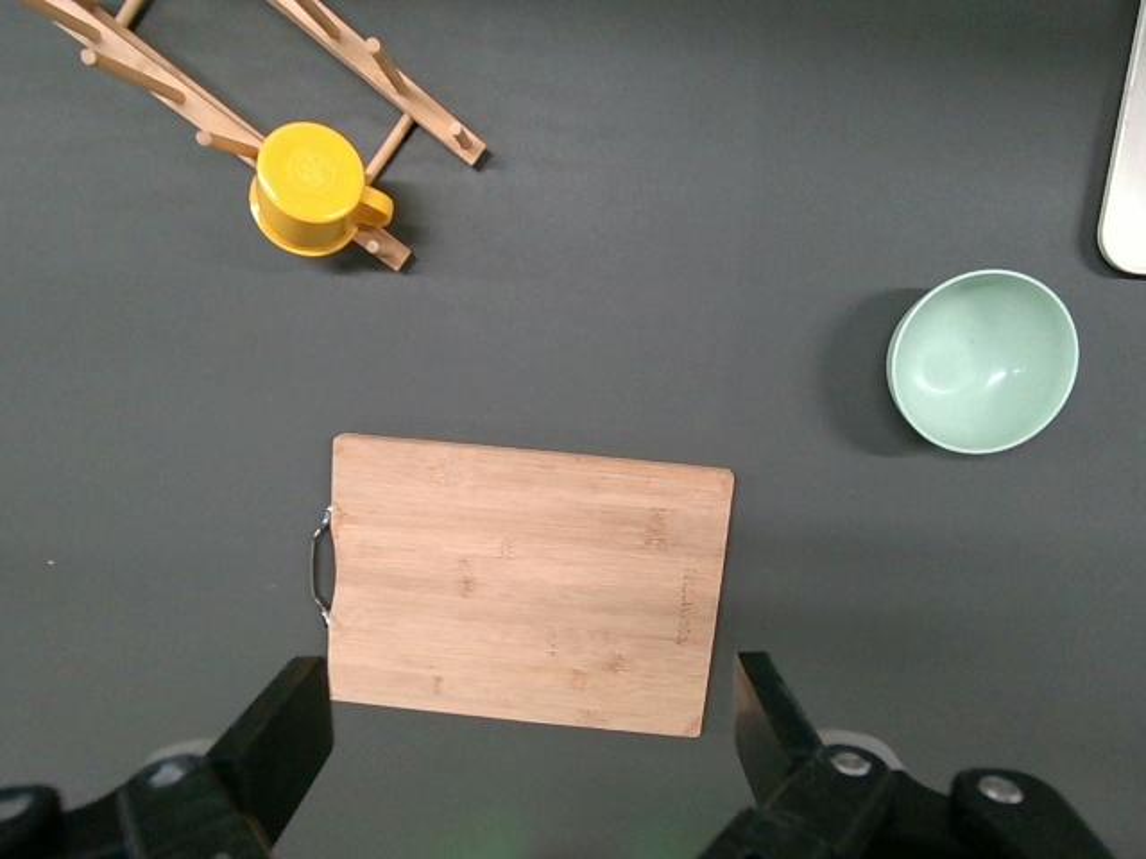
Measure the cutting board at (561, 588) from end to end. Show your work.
Real size ~ 32.3 cm
Edge pixels: (338, 567), (718, 603)
Size in pixels = sqrt((718 - 338)**2 + (603 - 567)**2) = 382 px
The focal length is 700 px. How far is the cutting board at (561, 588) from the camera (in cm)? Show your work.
Distance from the camera = focal length * real size / size in pixels = 700 * 32.3 / 382 = 59.2 cm
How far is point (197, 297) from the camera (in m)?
0.569
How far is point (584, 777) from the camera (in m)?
0.624
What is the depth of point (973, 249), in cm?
54.3
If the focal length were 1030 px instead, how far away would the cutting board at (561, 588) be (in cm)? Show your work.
Distance from the camera = focal length * real size / size in pixels = 1030 * 32.3 / 382 = 87.1 cm
